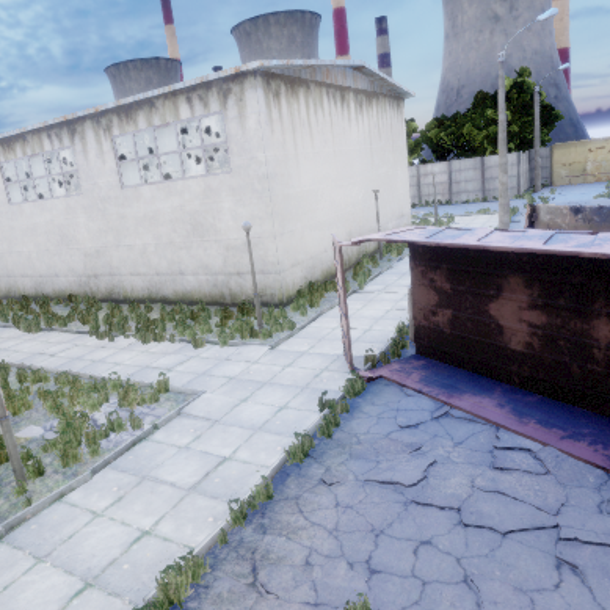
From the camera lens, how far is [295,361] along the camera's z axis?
1285cm

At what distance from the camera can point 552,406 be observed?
9172 millimetres

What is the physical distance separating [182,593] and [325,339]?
896 centimetres

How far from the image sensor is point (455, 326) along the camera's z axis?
1094 centimetres

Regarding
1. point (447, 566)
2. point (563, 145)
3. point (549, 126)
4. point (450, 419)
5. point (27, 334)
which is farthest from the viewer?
point (549, 126)

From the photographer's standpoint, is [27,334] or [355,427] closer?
[355,427]

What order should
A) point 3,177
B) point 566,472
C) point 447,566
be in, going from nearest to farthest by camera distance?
1. point 447,566
2. point 566,472
3. point 3,177

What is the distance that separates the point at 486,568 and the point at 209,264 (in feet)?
48.8

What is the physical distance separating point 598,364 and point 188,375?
28.7 ft

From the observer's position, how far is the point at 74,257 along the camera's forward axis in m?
22.4

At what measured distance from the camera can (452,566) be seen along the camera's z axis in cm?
605

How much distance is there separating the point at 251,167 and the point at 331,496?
483 inches

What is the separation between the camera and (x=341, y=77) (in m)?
21.9

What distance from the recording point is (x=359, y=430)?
9.24 meters

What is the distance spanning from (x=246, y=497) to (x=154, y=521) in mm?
1397

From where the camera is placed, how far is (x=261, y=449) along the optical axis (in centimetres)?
890

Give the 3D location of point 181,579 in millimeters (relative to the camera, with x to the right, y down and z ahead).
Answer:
(-1464, 3193, 5799)

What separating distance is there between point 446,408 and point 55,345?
13044 mm

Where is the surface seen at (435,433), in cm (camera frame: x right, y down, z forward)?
(220, 220, 891)

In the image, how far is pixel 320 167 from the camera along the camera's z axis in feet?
66.6

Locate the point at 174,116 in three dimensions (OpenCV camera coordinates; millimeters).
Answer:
(-4757, -6842, 17712)

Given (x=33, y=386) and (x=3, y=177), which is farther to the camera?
(x=3, y=177)

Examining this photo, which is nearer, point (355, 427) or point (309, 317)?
point (355, 427)
